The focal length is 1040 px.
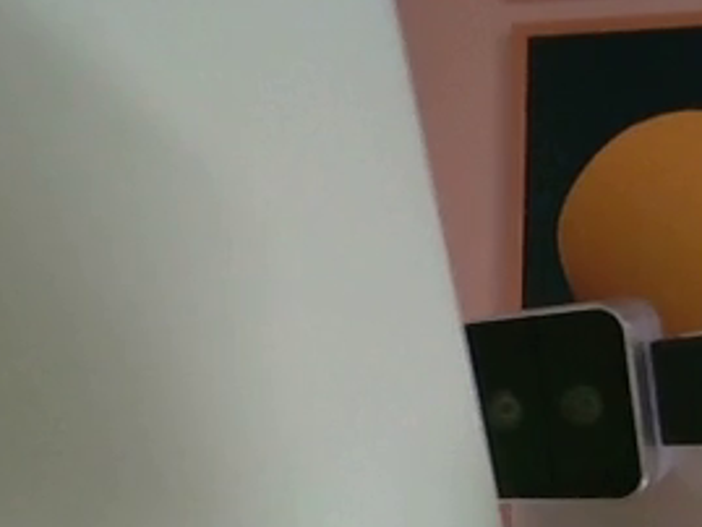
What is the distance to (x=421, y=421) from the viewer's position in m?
0.133

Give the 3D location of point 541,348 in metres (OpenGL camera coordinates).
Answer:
(0.040, -0.018, -0.225)

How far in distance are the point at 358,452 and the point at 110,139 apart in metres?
0.049

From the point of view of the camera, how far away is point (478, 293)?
784 millimetres

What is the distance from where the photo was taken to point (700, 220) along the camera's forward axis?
2.537ft

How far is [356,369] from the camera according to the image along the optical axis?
0.123 m

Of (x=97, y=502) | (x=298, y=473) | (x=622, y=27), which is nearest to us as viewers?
(x=97, y=502)

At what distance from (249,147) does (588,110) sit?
0.725 metres

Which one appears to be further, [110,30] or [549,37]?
[549,37]

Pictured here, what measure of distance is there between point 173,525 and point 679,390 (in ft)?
0.483

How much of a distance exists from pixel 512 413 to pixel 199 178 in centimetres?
13.9

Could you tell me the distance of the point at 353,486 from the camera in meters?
0.122

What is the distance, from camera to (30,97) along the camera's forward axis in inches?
3.55

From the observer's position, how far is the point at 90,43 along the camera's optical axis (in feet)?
0.309

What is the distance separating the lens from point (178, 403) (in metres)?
0.102

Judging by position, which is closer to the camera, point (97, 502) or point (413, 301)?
point (97, 502)

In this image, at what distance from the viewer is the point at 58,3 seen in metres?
0.092

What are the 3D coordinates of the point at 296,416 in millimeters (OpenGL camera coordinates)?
(-6, -17, -115)

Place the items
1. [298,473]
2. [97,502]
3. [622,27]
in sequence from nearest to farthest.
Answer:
[97,502] → [298,473] → [622,27]

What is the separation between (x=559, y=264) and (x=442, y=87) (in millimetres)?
165

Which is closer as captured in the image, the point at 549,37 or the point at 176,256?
the point at 176,256

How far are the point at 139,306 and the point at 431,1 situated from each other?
0.771 m

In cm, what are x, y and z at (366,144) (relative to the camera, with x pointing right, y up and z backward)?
(0.2, 1.4, -12.4)
